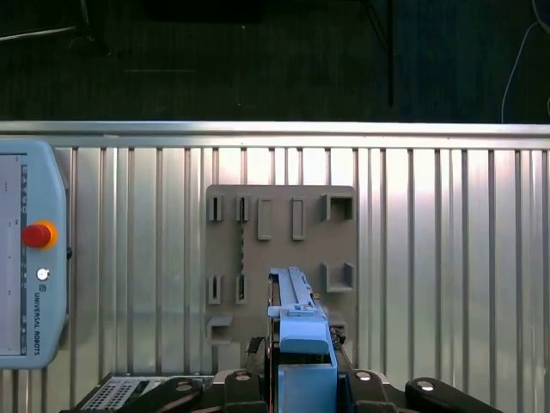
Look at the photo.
> Next, the distance between pixel 514,180 and pixel 508,44. Use inches.
47.0 inches
> Q: distance between pixel 235,354 and pixel 229,111? Use inches.
40.0 inches
> From this vantage point, how far off is pixel 346,185? Use inches.
18.8 inches
> For this image, determine the depth of pixel 514,180. Use inches.
19.2 inches
> Work out how far pixel 508,44 is from the camera's viewpoint. Use inches.
52.4 inches
> How far is pixel 411,235 to pixel 346,185? Use inches.
4.6 inches
> Checking: how far is pixel 340,137 from my camera right now? Use inches.
19.1 inches
> how much farther is pixel 229,111 compared to pixel 411,235
Use inches.
32.1 inches
